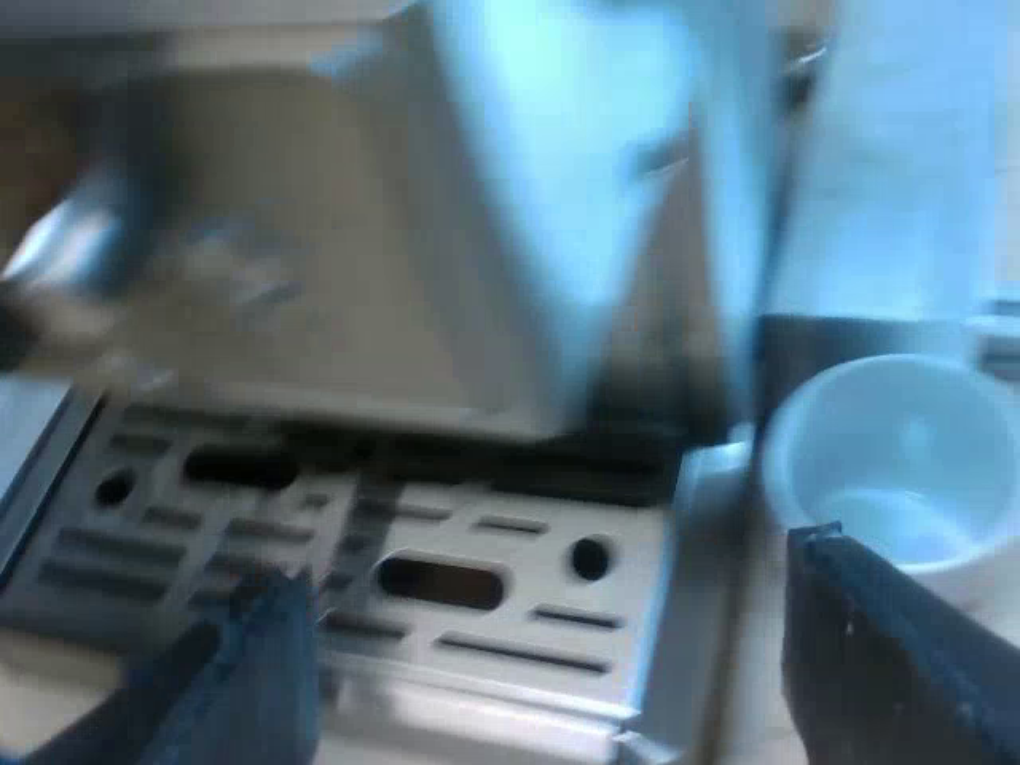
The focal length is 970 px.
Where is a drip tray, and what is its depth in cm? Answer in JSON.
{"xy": [480, 569], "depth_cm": 37.3}
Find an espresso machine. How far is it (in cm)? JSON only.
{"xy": [380, 309], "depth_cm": 16.8}
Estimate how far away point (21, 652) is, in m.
0.440
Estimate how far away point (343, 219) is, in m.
0.150
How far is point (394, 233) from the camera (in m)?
0.149
